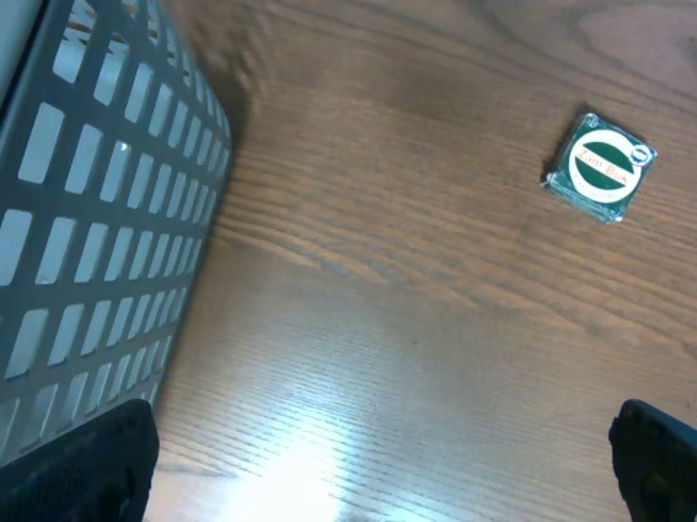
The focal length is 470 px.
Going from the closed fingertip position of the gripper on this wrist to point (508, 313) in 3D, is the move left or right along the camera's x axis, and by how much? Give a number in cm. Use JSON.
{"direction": "right", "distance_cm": 12.4}

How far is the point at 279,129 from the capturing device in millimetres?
394

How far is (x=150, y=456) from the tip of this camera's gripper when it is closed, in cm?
4.7

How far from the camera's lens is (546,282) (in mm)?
369

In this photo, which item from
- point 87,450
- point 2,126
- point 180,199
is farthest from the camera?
point 180,199

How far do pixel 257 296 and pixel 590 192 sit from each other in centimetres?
27.3

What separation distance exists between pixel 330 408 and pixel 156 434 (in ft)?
0.952

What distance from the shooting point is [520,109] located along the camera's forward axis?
1.237ft

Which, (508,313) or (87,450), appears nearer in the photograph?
(87,450)

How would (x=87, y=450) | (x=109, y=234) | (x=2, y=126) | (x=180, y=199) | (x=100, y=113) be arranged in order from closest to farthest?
(x=87, y=450)
(x=2, y=126)
(x=100, y=113)
(x=109, y=234)
(x=180, y=199)

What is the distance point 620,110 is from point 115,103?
1.200 ft

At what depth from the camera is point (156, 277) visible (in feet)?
0.978

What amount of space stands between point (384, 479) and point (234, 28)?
0.392 meters

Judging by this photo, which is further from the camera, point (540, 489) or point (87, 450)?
point (540, 489)

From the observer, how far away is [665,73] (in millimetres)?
368

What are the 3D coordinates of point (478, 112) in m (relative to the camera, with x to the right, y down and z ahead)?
(0.107, -0.122, 0.380)

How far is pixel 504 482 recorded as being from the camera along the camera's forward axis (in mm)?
366

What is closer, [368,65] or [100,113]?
[100,113]

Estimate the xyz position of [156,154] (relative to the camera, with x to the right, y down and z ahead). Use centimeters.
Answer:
(-9.9, -5.5, 25.0)

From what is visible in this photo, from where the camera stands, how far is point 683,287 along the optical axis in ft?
1.178

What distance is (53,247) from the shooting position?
0.187 m

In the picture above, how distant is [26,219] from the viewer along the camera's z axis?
167 mm

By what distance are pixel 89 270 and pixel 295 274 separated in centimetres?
18.6

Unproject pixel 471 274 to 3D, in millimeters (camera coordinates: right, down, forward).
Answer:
(99, 11, 375)

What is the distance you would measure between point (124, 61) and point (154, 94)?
0.106ft

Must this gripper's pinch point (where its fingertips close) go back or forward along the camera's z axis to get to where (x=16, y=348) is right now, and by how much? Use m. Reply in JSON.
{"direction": "forward", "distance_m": 0.087}

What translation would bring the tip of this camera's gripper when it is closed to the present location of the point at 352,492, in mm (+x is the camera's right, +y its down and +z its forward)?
(-2, 151, 281)
